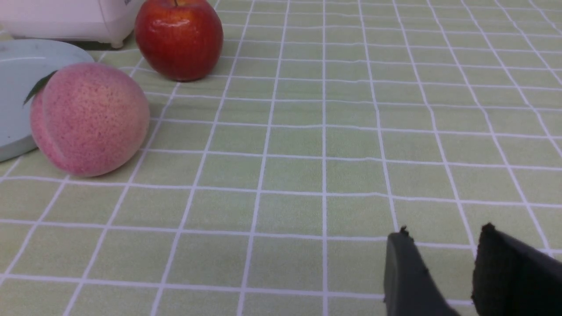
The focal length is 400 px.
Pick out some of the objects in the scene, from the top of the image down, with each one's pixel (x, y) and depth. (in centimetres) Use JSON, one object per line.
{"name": "red apple", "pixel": [181, 40], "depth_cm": 35.1}
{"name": "white plate", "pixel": [23, 62], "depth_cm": 40.9}
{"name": "pink peach", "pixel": [89, 119], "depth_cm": 25.9}

